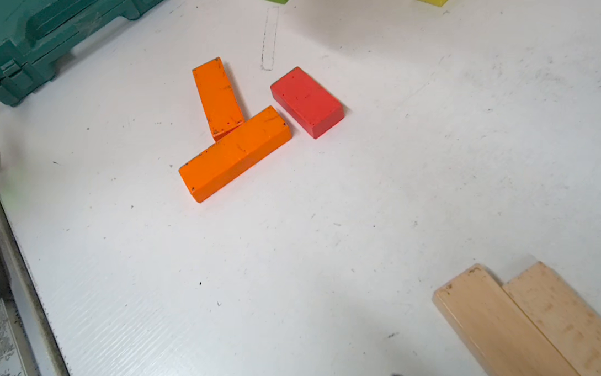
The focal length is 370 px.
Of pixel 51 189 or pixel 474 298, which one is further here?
pixel 51 189

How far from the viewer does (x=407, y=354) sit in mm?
206

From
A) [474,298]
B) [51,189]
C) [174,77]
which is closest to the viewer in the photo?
[474,298]

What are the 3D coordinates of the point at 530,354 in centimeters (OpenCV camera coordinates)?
(10.7, 7.3, 18.6)

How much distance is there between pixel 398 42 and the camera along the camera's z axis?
0.331 m

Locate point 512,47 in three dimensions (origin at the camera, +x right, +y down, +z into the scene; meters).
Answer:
(0.161, -0.101, 0.304)

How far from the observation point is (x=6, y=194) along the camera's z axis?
329 millimetres

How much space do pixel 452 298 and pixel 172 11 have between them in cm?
41.2

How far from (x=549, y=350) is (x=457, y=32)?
236mm

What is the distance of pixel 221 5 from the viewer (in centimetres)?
41.6

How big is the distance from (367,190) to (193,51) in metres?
0.242

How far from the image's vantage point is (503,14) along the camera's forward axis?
32.4 centimetres

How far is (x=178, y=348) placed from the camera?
0.748 feet

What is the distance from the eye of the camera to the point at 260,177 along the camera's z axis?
0.284 m

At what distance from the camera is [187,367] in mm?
221

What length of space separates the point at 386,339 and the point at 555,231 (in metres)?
0.114

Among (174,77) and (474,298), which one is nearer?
(474,298)

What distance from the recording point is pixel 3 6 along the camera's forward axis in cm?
40.9

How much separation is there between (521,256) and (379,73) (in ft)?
0.546

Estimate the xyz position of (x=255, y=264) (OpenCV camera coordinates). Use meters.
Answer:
(-0.031, 0.048, 0.248)

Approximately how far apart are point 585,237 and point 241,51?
303 mm

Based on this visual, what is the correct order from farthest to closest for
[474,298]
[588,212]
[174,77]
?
[174,77], [588,212], [474,298]

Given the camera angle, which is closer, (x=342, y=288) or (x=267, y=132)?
(x=342, y=288)
